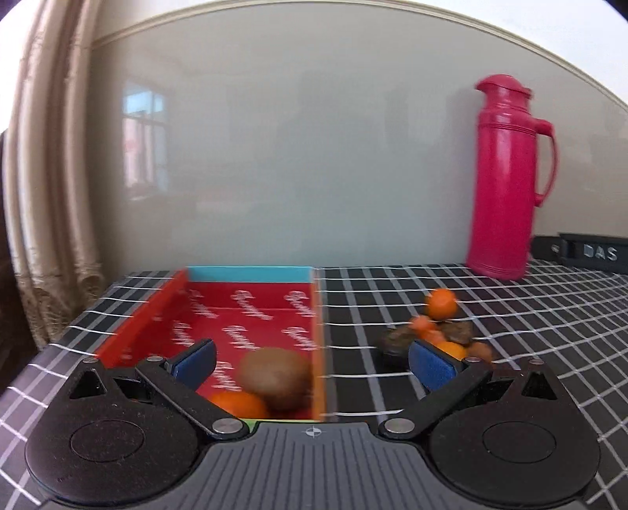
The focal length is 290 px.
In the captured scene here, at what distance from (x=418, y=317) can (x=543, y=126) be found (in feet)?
1.506

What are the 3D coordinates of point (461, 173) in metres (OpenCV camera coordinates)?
(0.303, -0.198, 0.525)

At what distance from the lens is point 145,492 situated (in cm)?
3.4

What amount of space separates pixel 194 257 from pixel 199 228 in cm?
6.3

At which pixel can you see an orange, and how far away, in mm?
(240, 404), 175 mm

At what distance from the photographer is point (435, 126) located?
494 mm

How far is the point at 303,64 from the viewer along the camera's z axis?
1.479 feet

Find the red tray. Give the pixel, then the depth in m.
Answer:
(251, 314), 0.368 m

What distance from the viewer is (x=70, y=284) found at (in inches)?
18.22

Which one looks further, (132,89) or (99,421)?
(132,89)

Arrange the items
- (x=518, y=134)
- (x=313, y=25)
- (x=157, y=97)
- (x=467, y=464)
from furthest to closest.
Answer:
(x=157, y=97), (x=313, y=25), (x=518, y=134), (x=467, y=464)

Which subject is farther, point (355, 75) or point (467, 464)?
point (355, 75)

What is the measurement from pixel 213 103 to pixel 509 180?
0.567 m

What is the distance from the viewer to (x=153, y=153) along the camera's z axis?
0.494 m

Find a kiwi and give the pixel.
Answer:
[275,379]

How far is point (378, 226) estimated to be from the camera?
1.829ft

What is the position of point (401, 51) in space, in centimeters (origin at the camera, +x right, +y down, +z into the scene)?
(17.4, -43.3, 44.1)

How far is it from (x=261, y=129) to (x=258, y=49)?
171 millimetres

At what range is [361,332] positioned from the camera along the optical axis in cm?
33.5

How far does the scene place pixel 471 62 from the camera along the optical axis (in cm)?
44.0
